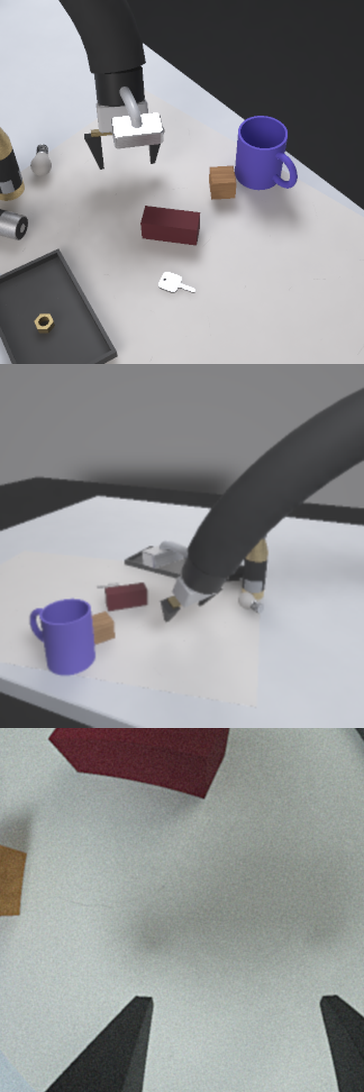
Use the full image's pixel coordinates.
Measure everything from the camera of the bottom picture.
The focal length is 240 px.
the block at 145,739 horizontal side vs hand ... left
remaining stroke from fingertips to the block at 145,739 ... 3 centimeters
